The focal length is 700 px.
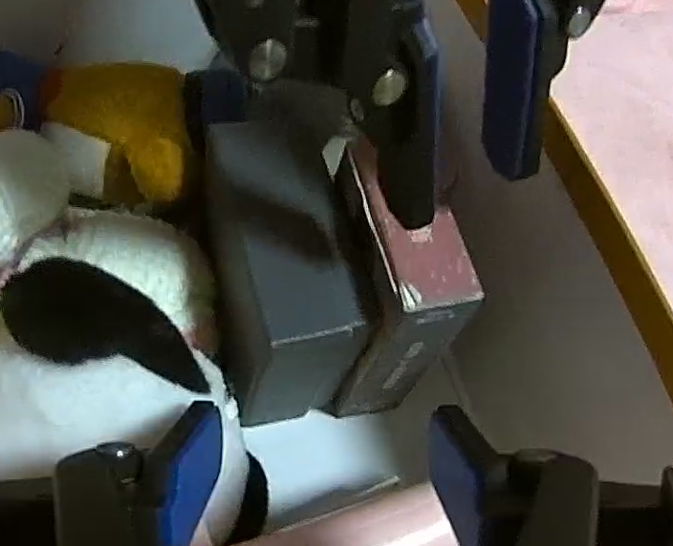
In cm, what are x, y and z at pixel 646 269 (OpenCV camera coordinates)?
(7.9, 0.0, 17.0)

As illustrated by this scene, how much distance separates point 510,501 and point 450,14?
0.18m

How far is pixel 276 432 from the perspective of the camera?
0.24 m

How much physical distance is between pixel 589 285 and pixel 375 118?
0.09m

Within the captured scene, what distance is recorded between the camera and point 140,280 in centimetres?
20.8

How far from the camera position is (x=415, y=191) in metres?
0.17

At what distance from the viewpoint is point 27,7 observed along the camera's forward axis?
0.23 meters

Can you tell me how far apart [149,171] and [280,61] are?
0.11 m

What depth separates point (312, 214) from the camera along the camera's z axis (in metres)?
0.21

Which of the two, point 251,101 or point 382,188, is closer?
point 382,188

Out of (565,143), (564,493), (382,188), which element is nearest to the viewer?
(564,493)

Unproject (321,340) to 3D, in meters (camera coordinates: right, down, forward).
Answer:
(-0.004, 0.018, 0.194)

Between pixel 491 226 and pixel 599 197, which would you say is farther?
pixel 491 226

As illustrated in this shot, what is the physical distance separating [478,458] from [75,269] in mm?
112

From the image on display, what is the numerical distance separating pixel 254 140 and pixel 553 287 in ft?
0.33

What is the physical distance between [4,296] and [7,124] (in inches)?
2.85

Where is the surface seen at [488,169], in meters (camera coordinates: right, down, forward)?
(0.049, -0.033, 0.227)

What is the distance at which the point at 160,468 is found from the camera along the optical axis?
0.11 metres

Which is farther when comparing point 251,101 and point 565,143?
point 251,101

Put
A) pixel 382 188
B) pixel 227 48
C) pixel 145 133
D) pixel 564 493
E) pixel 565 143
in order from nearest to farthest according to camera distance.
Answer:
pixel 564 493
pixel 227 48
pixel 382 188
pixel 565 143
pixel 145 133

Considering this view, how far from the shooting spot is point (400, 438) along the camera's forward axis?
0.26 meters

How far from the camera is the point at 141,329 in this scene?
17.1 cm

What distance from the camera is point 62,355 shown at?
6.17 inches
